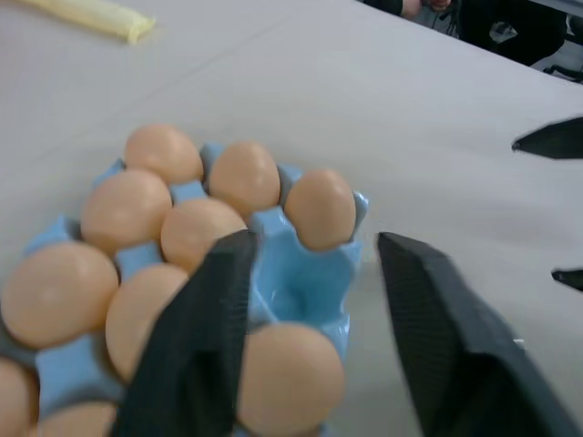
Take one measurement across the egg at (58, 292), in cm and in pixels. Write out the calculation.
Actual span ≈ 3.7 cm
Edges: (40, 249), (77, 335)
Span in pixels = sqrt((77 - 40)^2 + (335 - 249)^2) = 94 px
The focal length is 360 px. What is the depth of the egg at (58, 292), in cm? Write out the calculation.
Depth = focal length * actual span / span in pixels = 360 * 3.7 / 94 = 14.2 cm
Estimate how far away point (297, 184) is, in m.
0.198
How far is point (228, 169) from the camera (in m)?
0.195
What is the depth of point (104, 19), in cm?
36.8
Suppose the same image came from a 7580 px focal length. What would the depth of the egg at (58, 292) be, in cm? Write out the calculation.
Depth = focal length * actual span / span in pixels = 7580 * 3.7 / 94 = 298.4 cm
